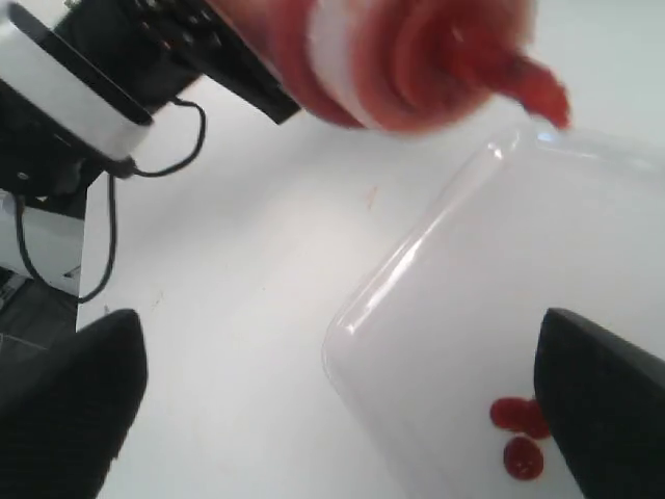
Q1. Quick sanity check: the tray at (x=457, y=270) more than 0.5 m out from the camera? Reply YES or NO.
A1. NO

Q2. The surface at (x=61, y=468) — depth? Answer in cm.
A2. 7.2 cm

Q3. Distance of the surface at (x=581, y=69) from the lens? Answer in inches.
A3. 12.5 in

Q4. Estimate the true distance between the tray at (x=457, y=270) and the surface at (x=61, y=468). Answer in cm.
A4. 24.8 cm

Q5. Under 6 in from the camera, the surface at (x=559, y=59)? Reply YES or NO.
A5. NO

